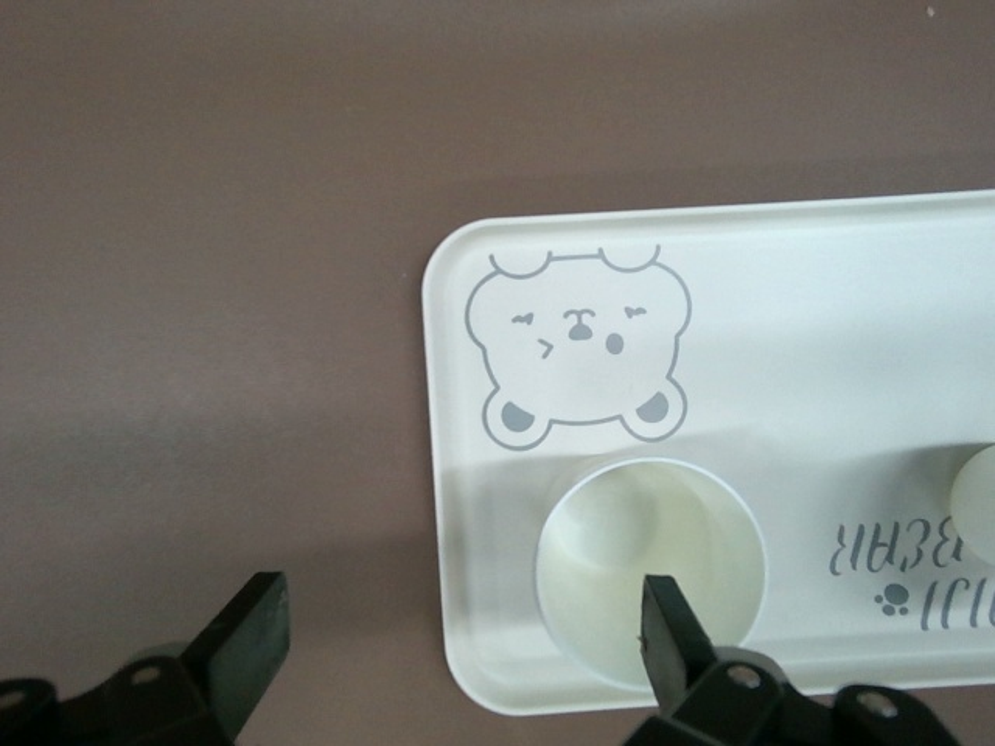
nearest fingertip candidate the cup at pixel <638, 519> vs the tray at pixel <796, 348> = cup
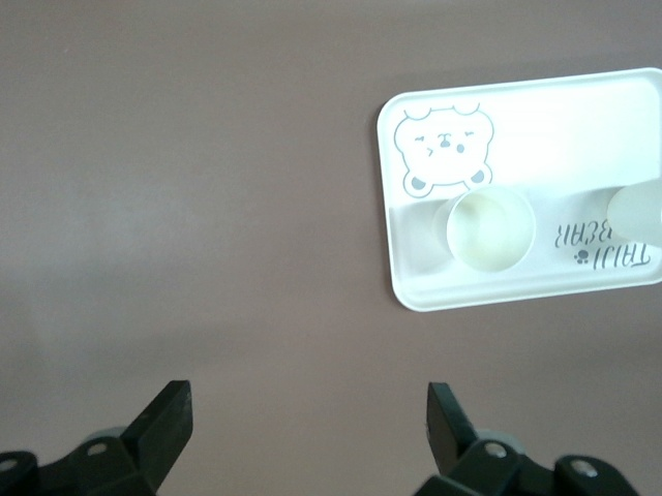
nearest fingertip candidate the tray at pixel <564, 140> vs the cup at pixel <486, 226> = cup
